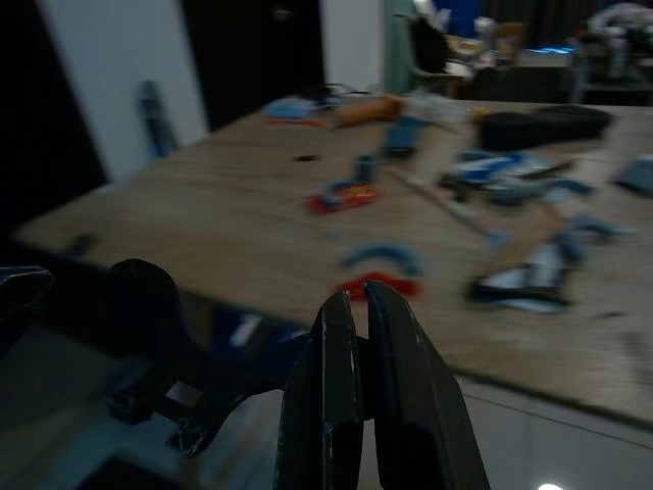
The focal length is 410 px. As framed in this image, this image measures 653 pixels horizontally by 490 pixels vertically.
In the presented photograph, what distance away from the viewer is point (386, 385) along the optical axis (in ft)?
0.236

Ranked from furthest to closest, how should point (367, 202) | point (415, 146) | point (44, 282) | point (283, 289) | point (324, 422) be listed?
point (415, 146) → point (367, 202) → point (283, 289) → point (44, 282) → point (324, 422)

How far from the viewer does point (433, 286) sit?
0.331 metres

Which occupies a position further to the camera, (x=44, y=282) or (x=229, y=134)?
(x=229, y=134)

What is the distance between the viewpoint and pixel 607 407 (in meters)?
0.235

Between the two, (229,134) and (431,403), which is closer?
(431,403)

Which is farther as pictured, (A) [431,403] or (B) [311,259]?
(B) [311,259]

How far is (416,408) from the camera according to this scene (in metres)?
0.067

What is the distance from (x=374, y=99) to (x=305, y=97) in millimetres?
149

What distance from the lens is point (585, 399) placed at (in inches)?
9.44

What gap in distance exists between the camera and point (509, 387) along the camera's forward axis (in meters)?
0.257

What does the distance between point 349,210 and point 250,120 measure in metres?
0.435

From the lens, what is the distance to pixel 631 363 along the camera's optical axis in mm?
257

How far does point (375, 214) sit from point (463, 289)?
143 millimetres

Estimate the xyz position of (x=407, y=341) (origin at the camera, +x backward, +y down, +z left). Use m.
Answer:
(-0.081, 0.020, -0.016)

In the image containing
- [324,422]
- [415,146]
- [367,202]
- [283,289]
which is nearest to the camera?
[324,422]

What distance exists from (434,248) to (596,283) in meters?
0.128

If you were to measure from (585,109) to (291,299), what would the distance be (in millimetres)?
577

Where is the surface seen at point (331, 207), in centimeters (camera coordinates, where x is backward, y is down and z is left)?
(-45.8, -3.5, -0.4)

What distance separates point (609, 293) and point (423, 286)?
0.136 metres

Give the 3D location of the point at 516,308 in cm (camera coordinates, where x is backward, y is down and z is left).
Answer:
(-30.4, 5.1, -13.9)

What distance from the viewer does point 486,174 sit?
0.481 m

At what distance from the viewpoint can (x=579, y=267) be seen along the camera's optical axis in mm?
336
